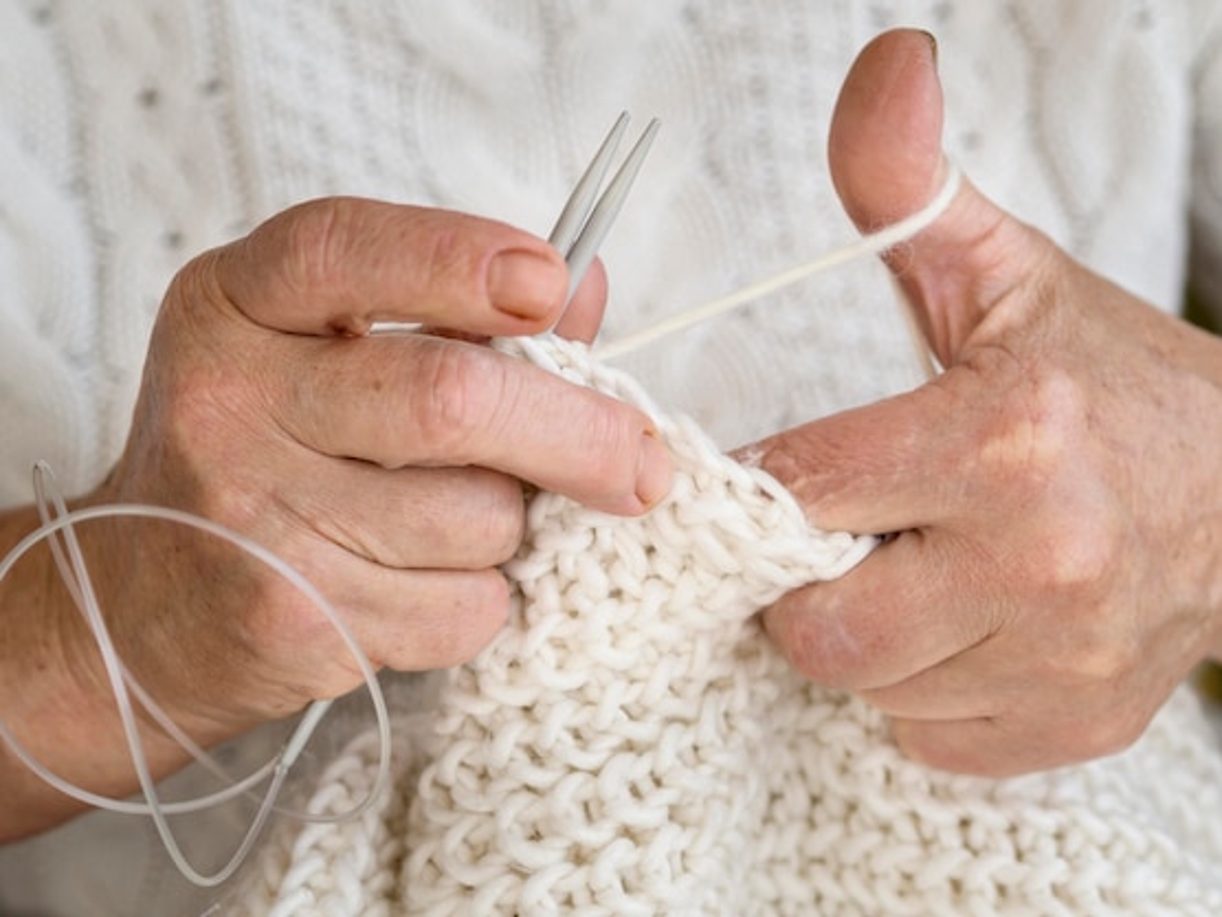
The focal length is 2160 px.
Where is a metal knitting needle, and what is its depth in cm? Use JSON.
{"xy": [596, 207], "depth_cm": 38.2}
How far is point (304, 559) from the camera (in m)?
0.37
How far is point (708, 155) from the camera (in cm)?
48.4
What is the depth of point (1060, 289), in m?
0.41
